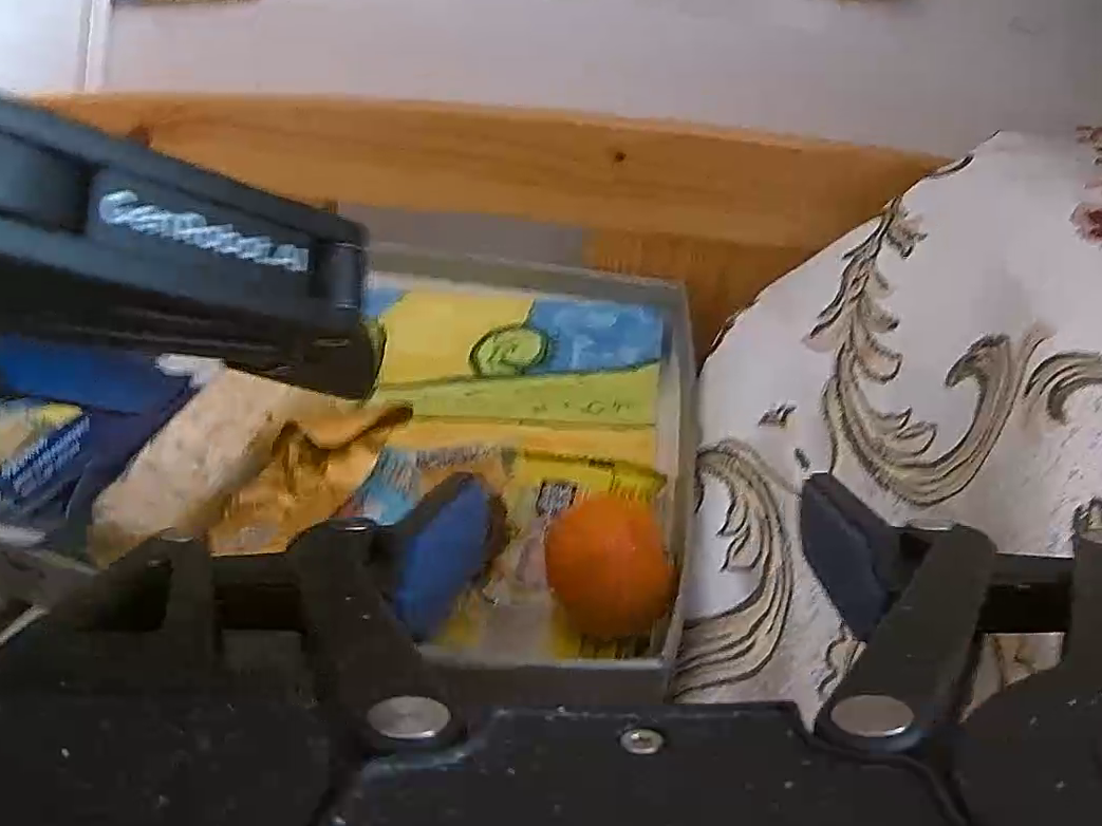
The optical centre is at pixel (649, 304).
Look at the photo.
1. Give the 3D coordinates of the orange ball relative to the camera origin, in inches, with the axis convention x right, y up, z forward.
(-0.3, -2.6, 7.2)
